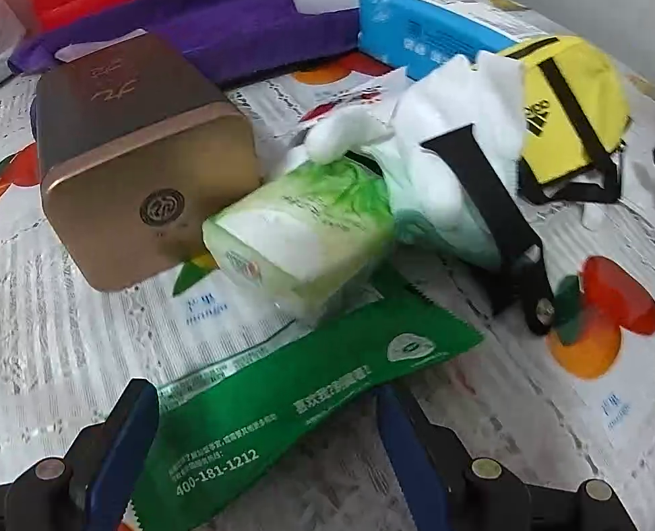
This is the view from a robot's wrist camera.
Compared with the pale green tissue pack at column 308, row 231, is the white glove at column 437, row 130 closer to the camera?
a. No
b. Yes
a
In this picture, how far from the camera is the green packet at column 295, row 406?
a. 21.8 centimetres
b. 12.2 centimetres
b
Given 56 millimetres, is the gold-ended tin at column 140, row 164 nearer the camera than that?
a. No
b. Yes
a
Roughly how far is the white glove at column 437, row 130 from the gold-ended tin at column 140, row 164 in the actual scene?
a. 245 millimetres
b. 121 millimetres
b
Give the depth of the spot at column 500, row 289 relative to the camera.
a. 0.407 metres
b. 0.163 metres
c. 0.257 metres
b
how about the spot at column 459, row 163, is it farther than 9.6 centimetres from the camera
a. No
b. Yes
b
